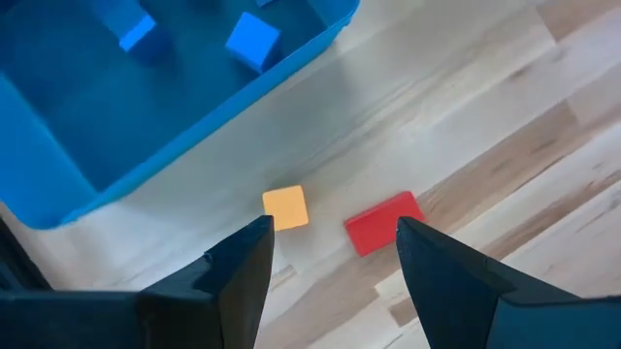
I'd like to know the width of the small orange cube. A rough figure will do.

about 3 centimetres

What distance separates the red block from the camera? A rough figure will do.

about 25 centimetres

depth from camera for the small orange cube
A rough figure will do.

about 23 centimetres

